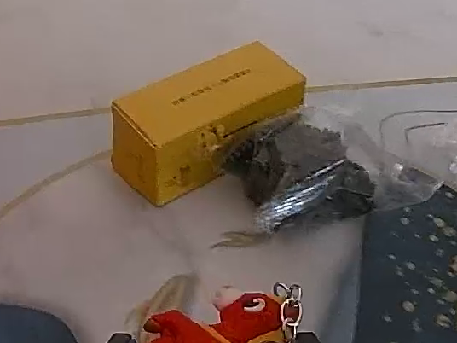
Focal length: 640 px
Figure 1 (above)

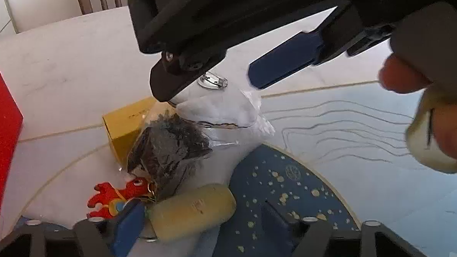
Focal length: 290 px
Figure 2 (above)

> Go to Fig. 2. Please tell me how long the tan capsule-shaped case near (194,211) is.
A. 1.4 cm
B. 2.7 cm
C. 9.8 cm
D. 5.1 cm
D. 5.1 cm
